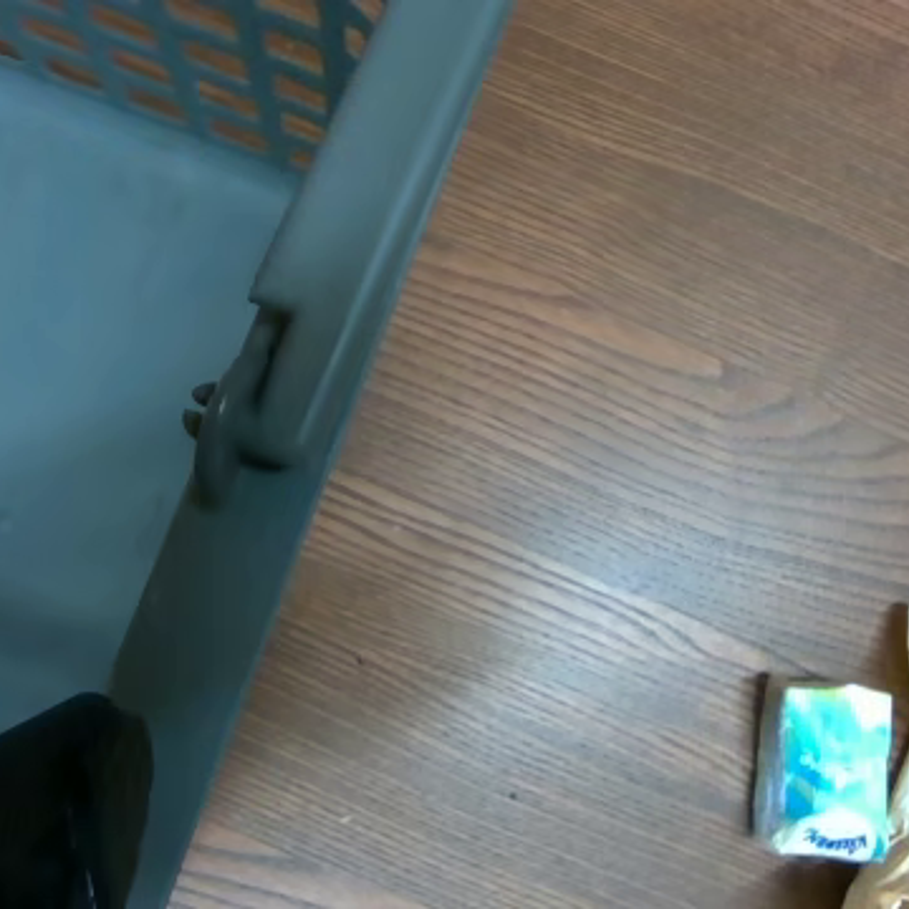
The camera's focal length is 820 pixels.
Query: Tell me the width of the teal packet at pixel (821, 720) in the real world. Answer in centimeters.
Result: 5.4 centimeters
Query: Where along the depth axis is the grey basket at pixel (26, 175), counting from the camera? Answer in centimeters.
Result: 34.8 centimeters
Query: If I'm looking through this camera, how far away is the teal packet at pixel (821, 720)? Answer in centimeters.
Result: 35.5 centimeters
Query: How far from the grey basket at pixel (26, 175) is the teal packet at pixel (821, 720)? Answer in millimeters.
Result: 416 millimeters
